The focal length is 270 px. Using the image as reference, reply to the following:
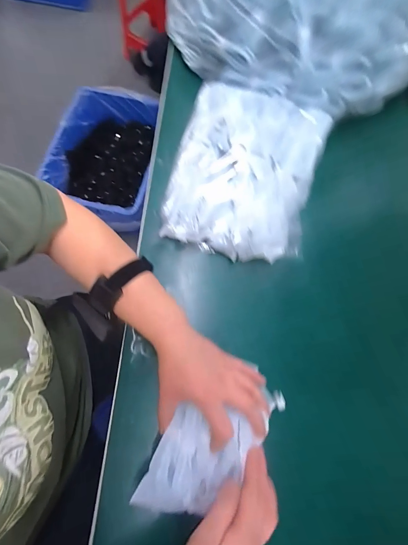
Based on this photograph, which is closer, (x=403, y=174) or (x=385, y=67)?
(x=385, y=67)

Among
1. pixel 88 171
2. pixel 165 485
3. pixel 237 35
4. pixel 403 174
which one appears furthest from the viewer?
pixel 88 171

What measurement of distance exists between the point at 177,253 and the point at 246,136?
0.200m

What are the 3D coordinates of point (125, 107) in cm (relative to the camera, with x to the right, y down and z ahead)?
(-33.8, -70.5, 108.5)

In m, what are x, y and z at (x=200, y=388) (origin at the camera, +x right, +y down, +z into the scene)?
(-0.005, 0.125, 0.302)

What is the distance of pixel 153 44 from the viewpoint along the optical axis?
1227mm

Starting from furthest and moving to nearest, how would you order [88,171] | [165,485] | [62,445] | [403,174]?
[88,171], [403,174], [62,445], [165,485]

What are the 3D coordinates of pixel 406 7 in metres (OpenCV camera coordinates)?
(0.297, -0.393, 0.398)

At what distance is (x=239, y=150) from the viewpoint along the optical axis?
38.3 cm

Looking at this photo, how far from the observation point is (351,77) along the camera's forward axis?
0.433 m

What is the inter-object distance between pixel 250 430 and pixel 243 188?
0.306 metres

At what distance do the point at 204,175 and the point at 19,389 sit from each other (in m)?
0.343

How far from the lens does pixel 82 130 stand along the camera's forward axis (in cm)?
107.8

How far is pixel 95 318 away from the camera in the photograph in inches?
13.45

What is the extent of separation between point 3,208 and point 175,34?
466mm

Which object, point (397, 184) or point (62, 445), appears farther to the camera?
point (397, 184)

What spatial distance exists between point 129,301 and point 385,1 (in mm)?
563

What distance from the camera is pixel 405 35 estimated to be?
0.404m

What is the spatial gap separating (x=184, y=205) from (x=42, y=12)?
7.013 feet

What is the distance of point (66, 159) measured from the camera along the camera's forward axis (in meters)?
1.028

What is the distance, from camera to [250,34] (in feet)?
1.322

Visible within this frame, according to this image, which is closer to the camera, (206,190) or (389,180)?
(206,190)

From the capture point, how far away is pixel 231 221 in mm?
371
